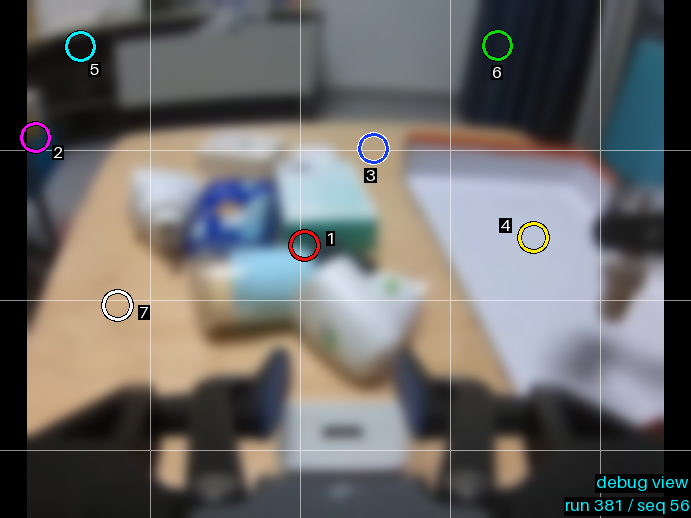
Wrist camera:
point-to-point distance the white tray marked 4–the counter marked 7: 34.2 centimetres.
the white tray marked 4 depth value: 35.9 centimetres.
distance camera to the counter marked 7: 25.2 centimetres.
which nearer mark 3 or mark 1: Mark 1.
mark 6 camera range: 137.0 centimetres.
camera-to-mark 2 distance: 99.9 centimetres.
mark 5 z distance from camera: 102.3 centimetres.
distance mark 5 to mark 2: 32.0 centimetres.
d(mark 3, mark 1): 21.7 centimetres.
